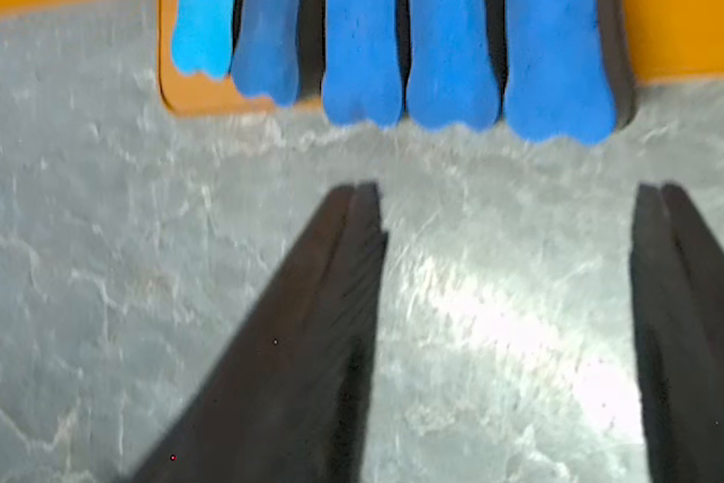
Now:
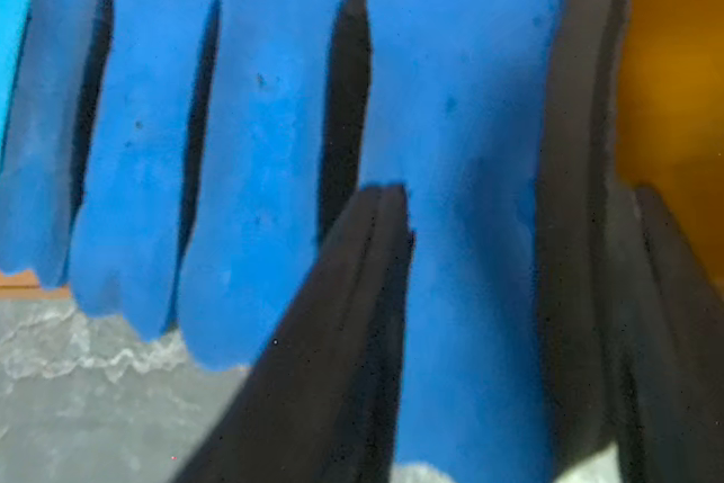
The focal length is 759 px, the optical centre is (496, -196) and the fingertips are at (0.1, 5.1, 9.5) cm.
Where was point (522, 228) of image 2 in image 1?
[593, 35]
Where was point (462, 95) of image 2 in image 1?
out of view
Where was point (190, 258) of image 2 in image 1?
[412, 79]
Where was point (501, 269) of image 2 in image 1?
[586, 52]
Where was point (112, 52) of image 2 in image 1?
out of view
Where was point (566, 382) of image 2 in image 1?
[617, 95]
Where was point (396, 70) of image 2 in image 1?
out of view
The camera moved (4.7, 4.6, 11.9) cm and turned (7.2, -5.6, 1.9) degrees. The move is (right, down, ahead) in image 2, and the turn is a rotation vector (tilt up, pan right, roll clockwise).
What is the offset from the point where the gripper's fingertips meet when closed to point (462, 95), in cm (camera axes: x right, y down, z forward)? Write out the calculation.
Match in image 1: out of view, so can't triangulate
Depth by eye ≈ 10.2 cm
Right of the camera ≈ -0.5 cm
Down from the camera ≈ 3.7 cm
From the fingertips = (right, down, depth) − fingertips = (-0.5, 3.7, 10.2) − (0.1, 5.1, 9.5) = (-0.6, -1.4, 0.7) cm
Between the fingers? maybe
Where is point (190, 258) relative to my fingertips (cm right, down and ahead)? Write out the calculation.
Match in image 1: (412, 79)
Lens distortion: small
Corrected for the turn = (412, 79) rotated by (-7.2, 5.6, -1.9) degrees = (495, 192)
Disparity in x = 495 − 190 = 305 px
Pixels from centre = 495 − 496 = -1 px
Depth = (focal length × move right − pixels from centre × move ahead) ÷ disparity = (759 × 4.7 − (-1) × 11.9) ÷ 305 = (3567.3 − (-11.9)) ÷ 305 = 3579.2 ÷ 305 = 11.7 cm
Right of the camera ≈ -4.7 cm
Down from the camera ≈ 6.6 cm
From the fingertips = (right, down, depth) − fingertips = (-4.7, 6.6, 11.7) − (0.1, 5.1, 9.5) = (-4.8, 1.5, 2.2) cm
Between the fingers? no
